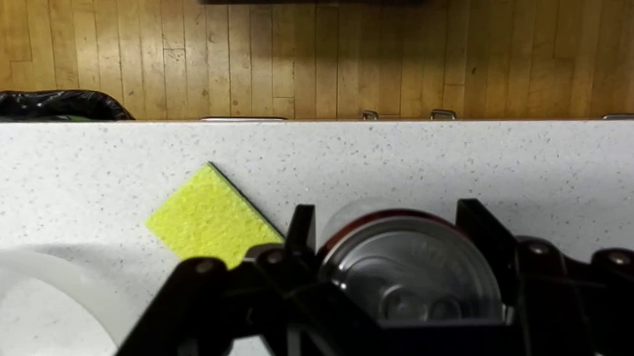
In the real scene, the surface at [64, 223] and the surface at [307, 18] are separated by 37 inches, point to point.
From where the picture was taken, the surface at [577, 220] is about 15 inches away.
The estimated depth of the surface at [109, 288] from the camera is 14 inches.
Seen from the camera, the surface at [52, 316] lies at a depth of 15 inches.
From the lens, the surface at [64, 223] is about 14 inches away.
